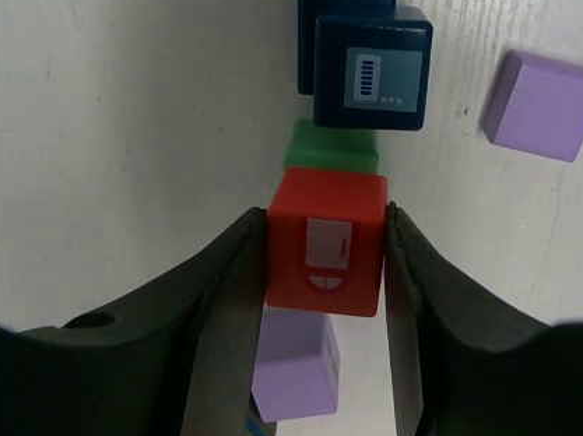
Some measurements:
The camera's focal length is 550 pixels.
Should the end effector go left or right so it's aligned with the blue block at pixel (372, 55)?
The lateral correction needed for the blue block at pixel (372, 55) is to the right.

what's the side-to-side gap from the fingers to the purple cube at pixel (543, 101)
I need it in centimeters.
Measured sideways from the fingers, the position of the purple cube at pixel (543, 101) is 6.8 centimeters right.

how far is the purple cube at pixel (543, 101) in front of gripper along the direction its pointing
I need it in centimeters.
Counting only the direction the gripper points, the purple cube at pixel (543, 101) is ahead of the jaw tips by 4.4 centimeters.

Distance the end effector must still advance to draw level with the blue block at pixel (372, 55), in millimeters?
In the gripper's forward direction, the gap from the tips to the blue block at pixel (372, 55) measures 27 millimeters.

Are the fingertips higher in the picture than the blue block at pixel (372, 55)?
No.

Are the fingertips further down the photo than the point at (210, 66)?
Yes.

